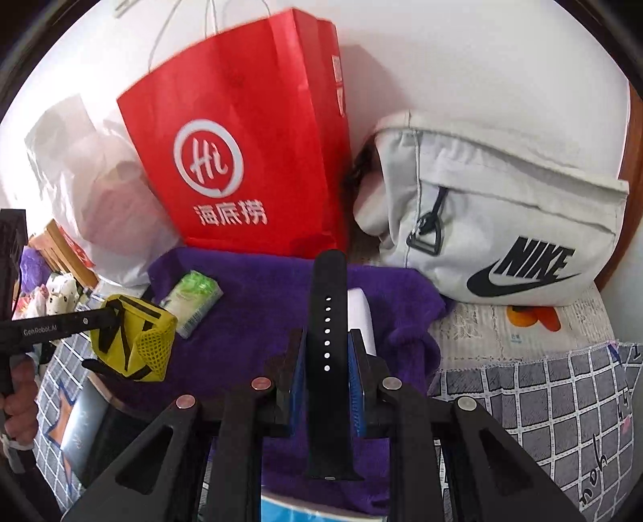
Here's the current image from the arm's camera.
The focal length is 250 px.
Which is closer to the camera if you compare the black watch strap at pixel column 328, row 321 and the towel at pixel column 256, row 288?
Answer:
the black watch strap
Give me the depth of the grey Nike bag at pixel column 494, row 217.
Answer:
6.7 inches
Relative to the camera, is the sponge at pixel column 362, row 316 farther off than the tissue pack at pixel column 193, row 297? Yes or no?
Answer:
no
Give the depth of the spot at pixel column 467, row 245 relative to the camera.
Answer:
7.5 inches
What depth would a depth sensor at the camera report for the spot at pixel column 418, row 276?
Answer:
8.7 inches
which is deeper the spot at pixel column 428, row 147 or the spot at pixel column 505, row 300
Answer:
the spot at pixel column 505, row 300
